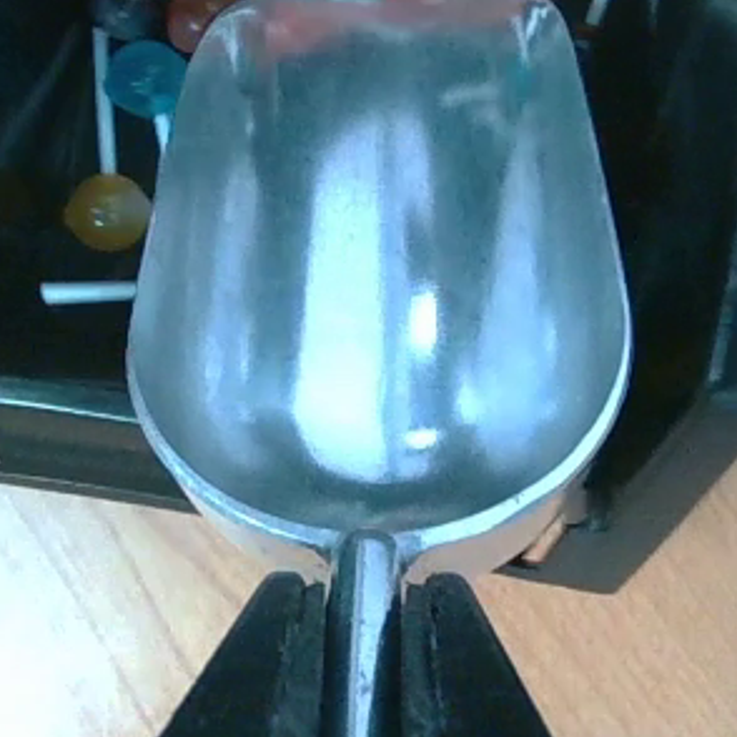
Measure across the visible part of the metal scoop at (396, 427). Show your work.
Physical size ≈ 4.9 cm
Opposite edges: (158, 454), (619, 403)
Apparent size = √((619 − 158)² + (454 − 403)²) = 464 px
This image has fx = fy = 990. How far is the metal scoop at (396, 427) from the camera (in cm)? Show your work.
Distance = focal length × physical size ÷ apparent size = 990 × 4.9 ÷ 464 = 10.5 cm
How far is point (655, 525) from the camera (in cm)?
13.9
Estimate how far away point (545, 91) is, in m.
0.117
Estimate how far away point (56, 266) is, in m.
0.176
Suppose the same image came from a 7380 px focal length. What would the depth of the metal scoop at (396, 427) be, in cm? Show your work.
Distance = focal length × physical size ÷ apparent size = 7380 × 4.9 ÷ 464 = 77.9 cm
